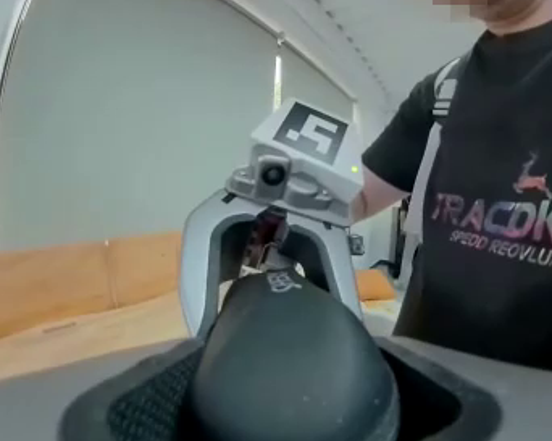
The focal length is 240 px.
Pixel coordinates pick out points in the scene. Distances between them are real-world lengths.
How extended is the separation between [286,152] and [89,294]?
987mm

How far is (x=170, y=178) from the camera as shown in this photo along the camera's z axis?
1268 mm

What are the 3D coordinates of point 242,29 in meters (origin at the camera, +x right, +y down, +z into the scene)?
(-0.258, -1.417, 1.542)

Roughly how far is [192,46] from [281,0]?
940mm

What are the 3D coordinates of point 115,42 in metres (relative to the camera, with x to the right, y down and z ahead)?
(-0.795, -0.868, 0.923)

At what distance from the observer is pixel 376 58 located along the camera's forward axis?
258.1 centimetres

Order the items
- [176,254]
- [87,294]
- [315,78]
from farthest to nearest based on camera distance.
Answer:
1. [315,78]
2. [176,254]
3. [87,294]

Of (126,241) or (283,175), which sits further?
(126,241)

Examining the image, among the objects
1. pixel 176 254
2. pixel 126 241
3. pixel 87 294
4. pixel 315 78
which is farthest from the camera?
pixel 315 78

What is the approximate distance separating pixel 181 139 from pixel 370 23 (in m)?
2.239

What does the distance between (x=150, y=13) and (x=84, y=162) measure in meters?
0.892

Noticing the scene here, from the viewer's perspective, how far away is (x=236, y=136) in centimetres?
161.2

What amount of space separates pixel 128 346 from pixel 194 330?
2.293 ft

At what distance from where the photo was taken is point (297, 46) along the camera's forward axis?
77.06 inches

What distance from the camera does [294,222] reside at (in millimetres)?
175

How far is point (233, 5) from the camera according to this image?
142.1cm

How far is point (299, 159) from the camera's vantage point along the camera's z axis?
0.569 ft

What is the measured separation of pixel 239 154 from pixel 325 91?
1.473 metres

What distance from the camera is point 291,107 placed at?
0.193m

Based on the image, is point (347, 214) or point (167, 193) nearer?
point (347, 214)

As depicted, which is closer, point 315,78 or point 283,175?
point 283,175

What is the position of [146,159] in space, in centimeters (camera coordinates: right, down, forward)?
(-66.2, -31.2, 115.0)

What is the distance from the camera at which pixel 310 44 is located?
205.3cm
